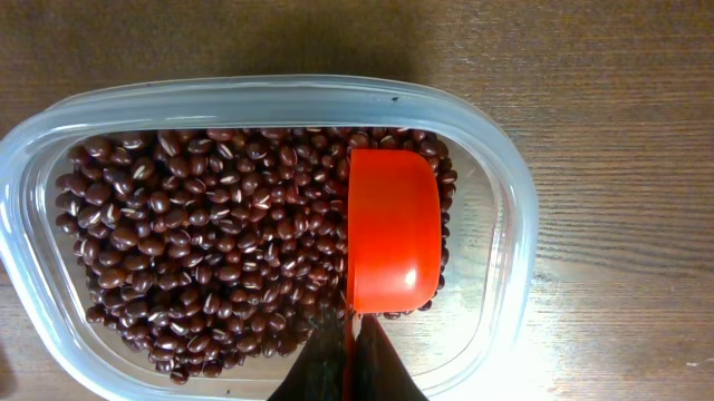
How much up or down, in gripper terms, separates the jaws' aim from the scoop at (393, 199)? Reply in plain English.
The scoop at (393, 199) is 26 millimetres up.
At what distance from the camera does the scoop at (393, 199) appear? Reply in plain English.
Approximately 108 millimetres.
Lateral shift needed to align the end effector with the scoop at (393, 199)? Reply in plain English.
Looks like 12 millimetres right.
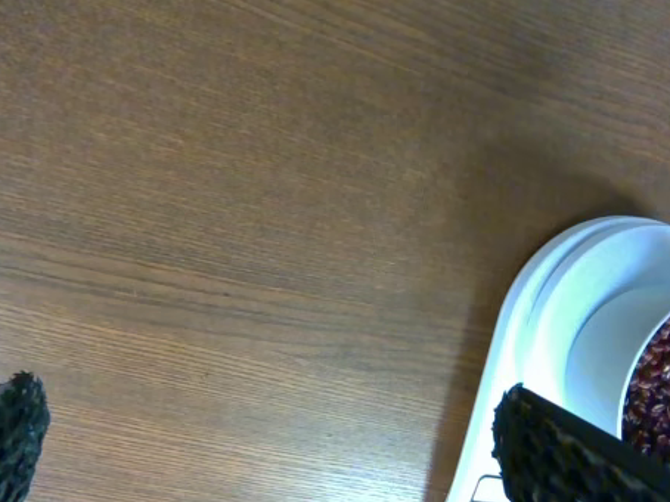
At what distance from the camera does the scale at (614, 254) appear? Reply in plain English.
Approximately 253 millimetres.
Lateral shift needed to align the end effector with the bowl at (619, 329)? Reply in plain English.
Looks like 166 millimetres right.
